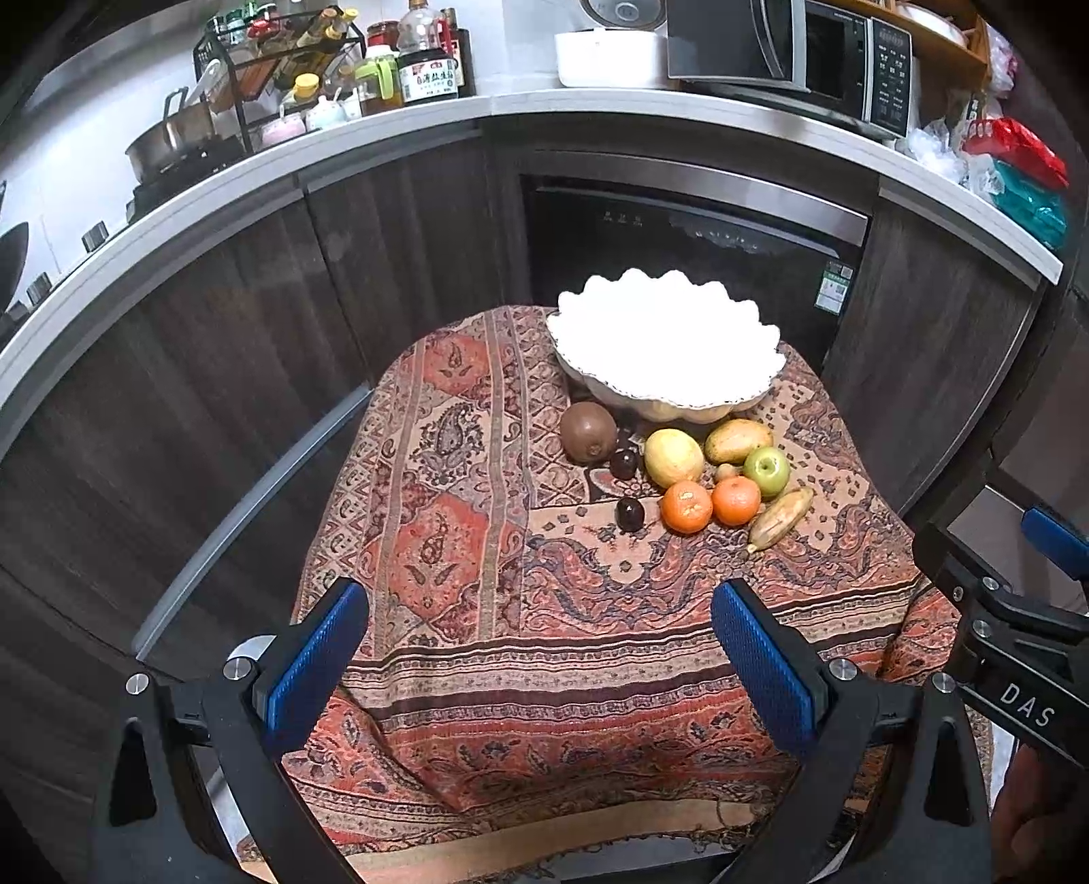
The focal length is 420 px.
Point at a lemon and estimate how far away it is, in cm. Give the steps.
Pixel: (671, 455)
Opposite edges: (644, 464), (701, 449)
Size in the image = √((701 - 644)² + (464 - 449)²) = 59 px
Real size ≈ 5.5 cm
Distance from the camera = focal length × real size / size in the image = 420 × 5.5 / 59 = 39.2 cm
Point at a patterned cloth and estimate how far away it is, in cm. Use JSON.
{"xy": [538, 691], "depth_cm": 27.8}
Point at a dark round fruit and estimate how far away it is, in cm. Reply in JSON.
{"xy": [629, 511], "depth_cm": 35.9}
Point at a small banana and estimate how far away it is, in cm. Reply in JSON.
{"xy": [784, 514], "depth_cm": 33.3}
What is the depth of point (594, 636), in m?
0.305
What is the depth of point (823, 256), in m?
0.462
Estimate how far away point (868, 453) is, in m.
0.636
